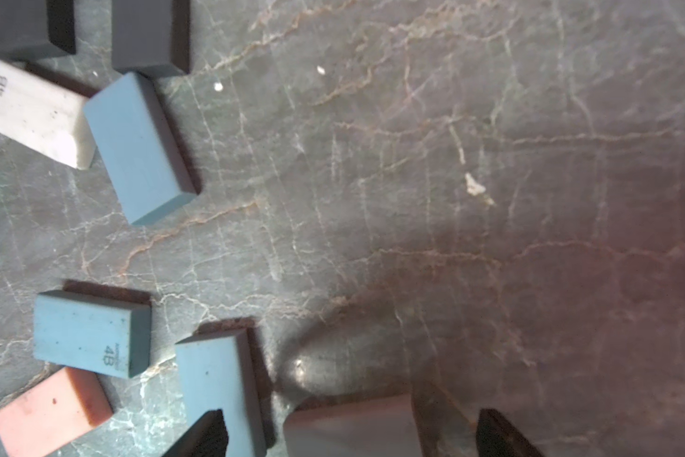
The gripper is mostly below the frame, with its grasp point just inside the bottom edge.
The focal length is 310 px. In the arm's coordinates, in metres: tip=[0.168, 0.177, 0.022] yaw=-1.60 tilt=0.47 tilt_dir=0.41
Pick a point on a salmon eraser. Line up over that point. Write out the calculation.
Salmon eraser: at (62, 408)
Spot straight below the gripper: (356, 418)
Gap right in the image ≈ -0.116 m
Gap up in the image ≈ -0.008 m (measured in the arm's xy plane; from this camera angle, the point appears above the landing spot)
Image right, in the arm's axes = (cos(yaw), sin(yaw)) = (cos(-1.60), sin(-1.60)) = (-0.029, -1.000)
Image up, in the arm's axes = (-sin(yaw), cos(yaw)) = (1.000, -0.029)
Move = gap right · image right + gap up · image up = -0.116 · (-0.029, -1.000) + (-0.008) · (1.000, -0.029) = (-0.005, 0.116) m
Target = tip + move = (0.168, 0.177) + (-0.005, 0.116) = (0.163, 0.293) m
Distance to move = √((-0.005)² + 0.116²) = 0.116 m
Already lined up (within 0.02 m)? 0.116 ≥ 0.02, so no
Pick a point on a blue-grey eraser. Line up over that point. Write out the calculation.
Blue-grey eraser: at (124, 113)
Spot straight below the gripper: (356, 418)
Gap right in the image ≈ -0.085 m
Gap up in the image ≈ 0.096 m
Image right, in the arm's axes = (cos(yaw), sin(yaw)) = (cos(-1.60), sin(-1.60)) = (-0.029, -1.000)
Image up, in the arm's axes = (-sin(yaw), cos(yaw)) = (1.000, -0.029)
Move = gap right · image right + gap up · image up = -0.085 · (-0.029, -1.000) + 0.096 · (1.000, -0.029) = (0.098, 0.082) m
Target = tip + move = (0.168, 0.177) + (0.098, 0.082) = (0.266, 0.259) m
Distance to move = √(0.098² + 0.082²) = 0.128 m
Already lined up (within 0.02 m)? 0.128 ≥ 0.02, so no
